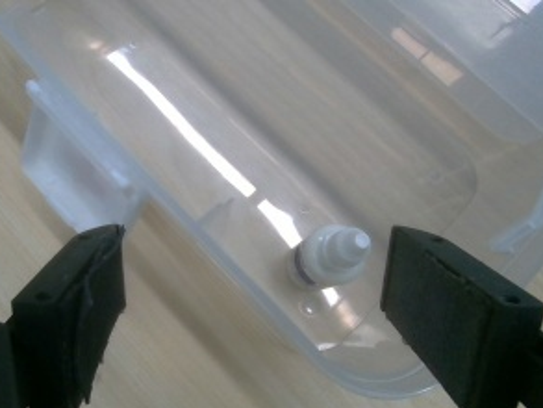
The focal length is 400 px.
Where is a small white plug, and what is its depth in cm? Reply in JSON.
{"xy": [328, 256], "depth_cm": 18.6}
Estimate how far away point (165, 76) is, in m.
0.274
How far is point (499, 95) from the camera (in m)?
0.277
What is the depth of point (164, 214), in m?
0.253
